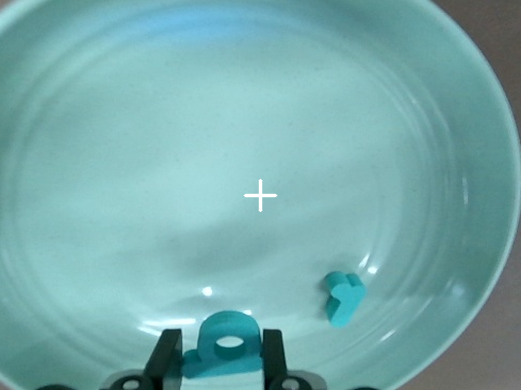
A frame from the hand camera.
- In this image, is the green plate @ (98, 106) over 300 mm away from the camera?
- No
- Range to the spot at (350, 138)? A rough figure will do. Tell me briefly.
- 144 mm or so.
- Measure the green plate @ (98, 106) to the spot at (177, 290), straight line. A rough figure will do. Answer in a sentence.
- They're about 80 mm apart.
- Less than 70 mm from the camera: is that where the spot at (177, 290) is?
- No
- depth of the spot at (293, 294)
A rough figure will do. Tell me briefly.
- 177 mm.
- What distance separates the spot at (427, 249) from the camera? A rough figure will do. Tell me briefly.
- About 164 mm.
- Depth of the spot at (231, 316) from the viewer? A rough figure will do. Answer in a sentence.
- I'd say 149 mm.
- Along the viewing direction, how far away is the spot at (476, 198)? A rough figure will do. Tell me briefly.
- Roughly 146 mm.
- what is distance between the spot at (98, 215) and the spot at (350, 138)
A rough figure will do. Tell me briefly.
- About 94 mm, straight-line.
